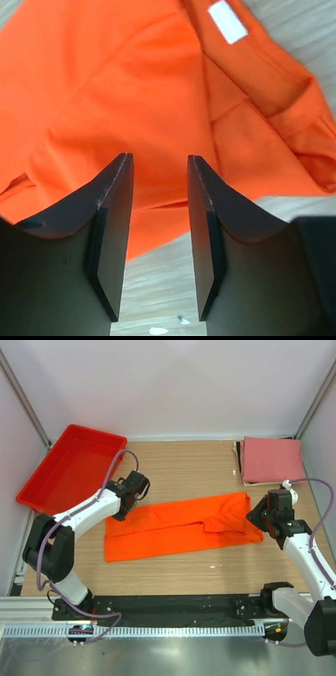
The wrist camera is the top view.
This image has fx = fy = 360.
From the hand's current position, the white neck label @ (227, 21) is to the right.
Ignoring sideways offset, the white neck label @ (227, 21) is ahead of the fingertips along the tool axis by 10.3 cm.
